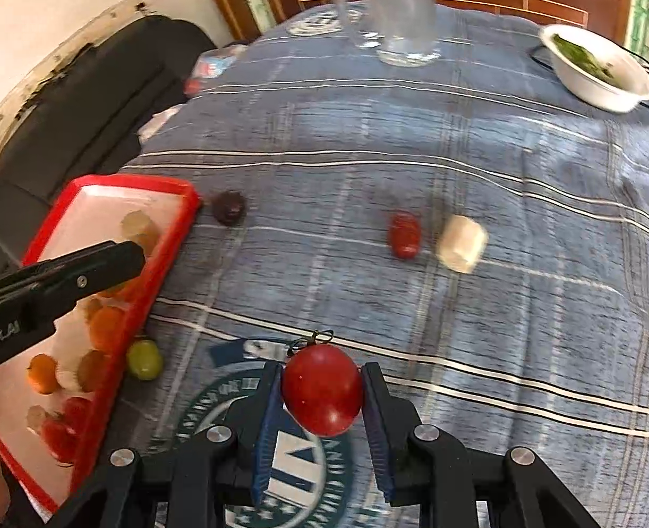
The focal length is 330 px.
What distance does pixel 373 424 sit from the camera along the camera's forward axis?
89 millimetres

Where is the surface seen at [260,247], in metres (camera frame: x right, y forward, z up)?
(-0.046, 0.232, 0.012)

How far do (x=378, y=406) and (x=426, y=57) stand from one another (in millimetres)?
388

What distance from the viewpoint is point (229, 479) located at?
0.062 metres

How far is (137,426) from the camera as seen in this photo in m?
0.179

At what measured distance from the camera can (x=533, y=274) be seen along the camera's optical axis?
175mm

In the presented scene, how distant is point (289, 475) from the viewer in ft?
0.494

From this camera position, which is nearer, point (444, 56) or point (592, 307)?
point (592, 307)

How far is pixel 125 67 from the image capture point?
798mm

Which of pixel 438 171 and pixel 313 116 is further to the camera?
pixel 313 116

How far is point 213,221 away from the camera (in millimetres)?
261

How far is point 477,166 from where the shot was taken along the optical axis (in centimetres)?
22.6

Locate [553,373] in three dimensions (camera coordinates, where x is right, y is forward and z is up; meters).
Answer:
(0.130, 0.144, -0.058)

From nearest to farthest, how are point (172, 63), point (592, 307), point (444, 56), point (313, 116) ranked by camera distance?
point (592, 307), point (313, 116), point (444, 56), point (172, 63)

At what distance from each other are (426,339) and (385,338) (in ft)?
0.077

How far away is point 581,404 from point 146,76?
1268mm

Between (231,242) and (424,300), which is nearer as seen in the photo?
(424,300)

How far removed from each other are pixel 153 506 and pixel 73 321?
0.253m

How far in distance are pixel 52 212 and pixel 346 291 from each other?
1.121 feet

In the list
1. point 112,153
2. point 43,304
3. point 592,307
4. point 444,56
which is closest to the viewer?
point 43,304

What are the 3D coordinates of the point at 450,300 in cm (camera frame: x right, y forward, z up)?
(7.4, 18.1, -2.1)

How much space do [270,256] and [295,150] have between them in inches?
4.46

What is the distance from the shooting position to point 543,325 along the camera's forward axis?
0.520 feet
